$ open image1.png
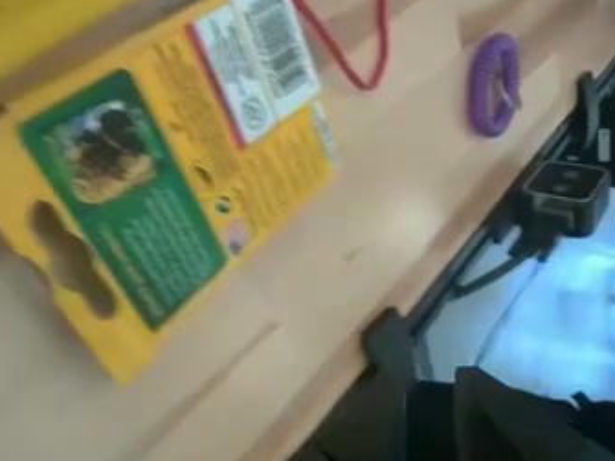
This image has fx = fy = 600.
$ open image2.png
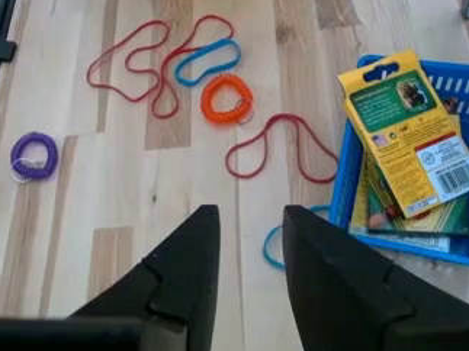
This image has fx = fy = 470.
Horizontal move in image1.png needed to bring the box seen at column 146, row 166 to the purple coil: right.
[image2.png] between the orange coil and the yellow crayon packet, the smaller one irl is the orange coil.
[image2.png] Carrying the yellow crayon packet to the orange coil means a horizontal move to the left in the frame.
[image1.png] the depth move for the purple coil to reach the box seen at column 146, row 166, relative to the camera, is closer
